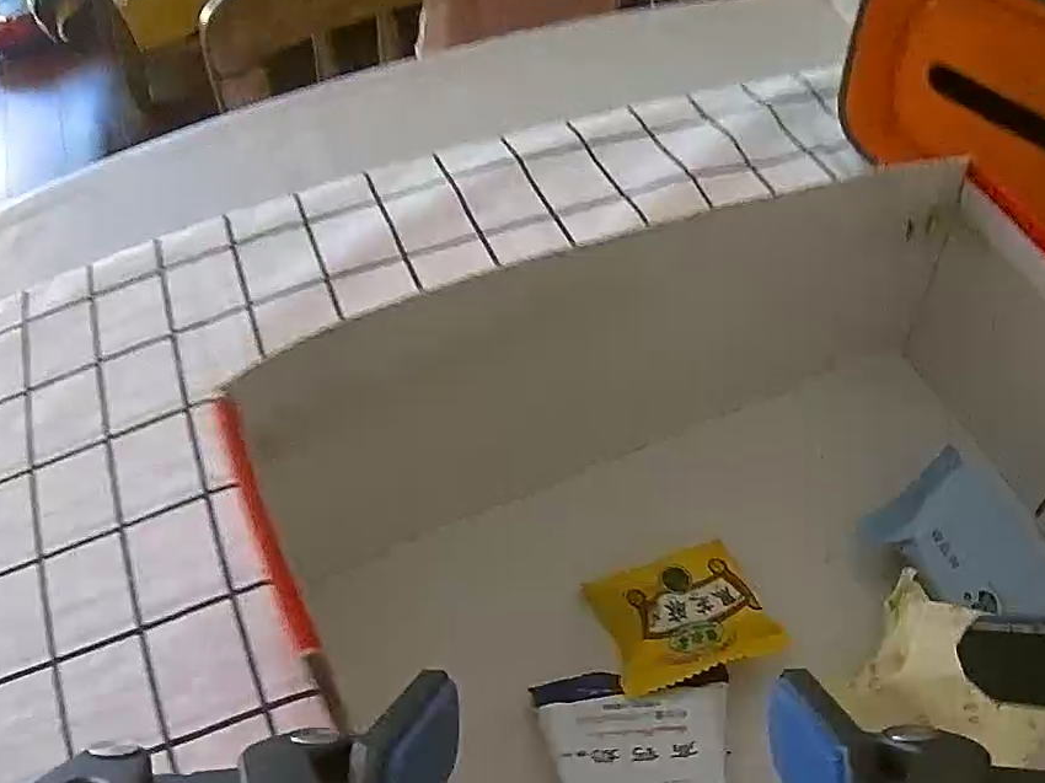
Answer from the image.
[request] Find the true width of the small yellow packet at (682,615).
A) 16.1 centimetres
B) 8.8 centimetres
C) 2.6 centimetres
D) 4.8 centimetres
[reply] D)
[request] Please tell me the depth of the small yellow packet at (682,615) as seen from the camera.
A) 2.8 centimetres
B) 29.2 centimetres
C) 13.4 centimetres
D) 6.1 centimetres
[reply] B)
